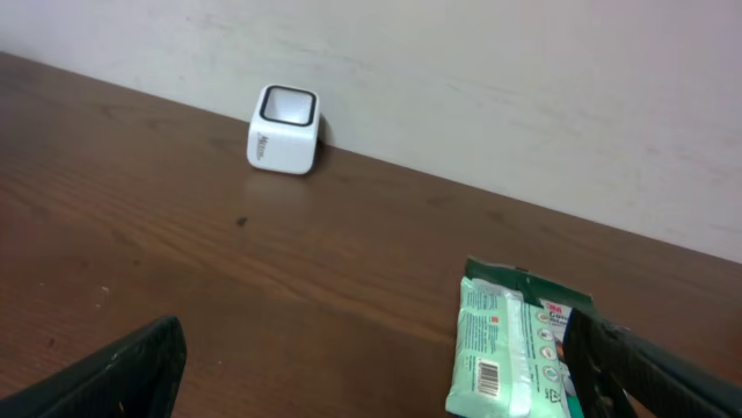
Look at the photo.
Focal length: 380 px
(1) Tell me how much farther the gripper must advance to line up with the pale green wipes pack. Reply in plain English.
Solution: 4.5 inches.
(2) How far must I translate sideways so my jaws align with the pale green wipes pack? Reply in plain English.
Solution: Roughly 3.8 inches to the right.
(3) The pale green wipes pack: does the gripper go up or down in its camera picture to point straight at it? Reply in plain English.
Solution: Move the hand down.
